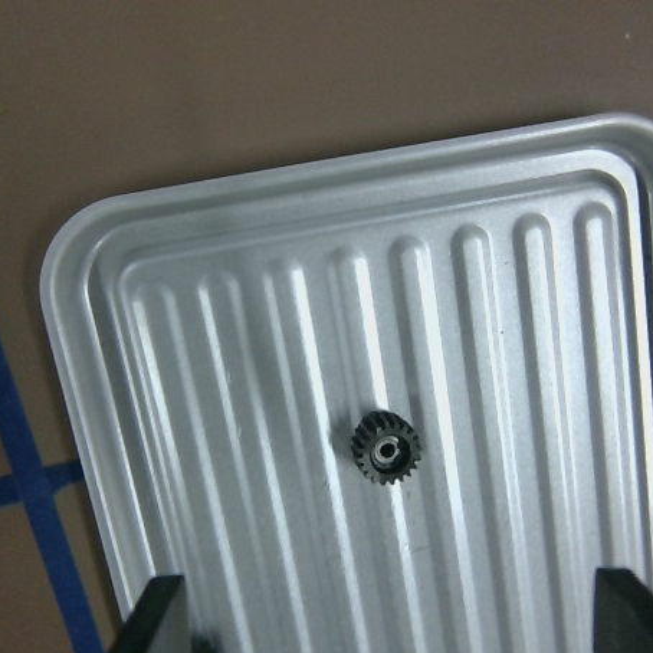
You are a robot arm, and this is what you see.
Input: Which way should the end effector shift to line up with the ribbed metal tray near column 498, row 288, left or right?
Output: right
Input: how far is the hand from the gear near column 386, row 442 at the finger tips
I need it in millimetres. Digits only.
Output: 62
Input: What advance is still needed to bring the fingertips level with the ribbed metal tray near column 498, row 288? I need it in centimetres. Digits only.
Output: 6.6
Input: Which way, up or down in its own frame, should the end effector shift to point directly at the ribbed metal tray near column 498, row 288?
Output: up
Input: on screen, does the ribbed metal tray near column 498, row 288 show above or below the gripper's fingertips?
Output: above
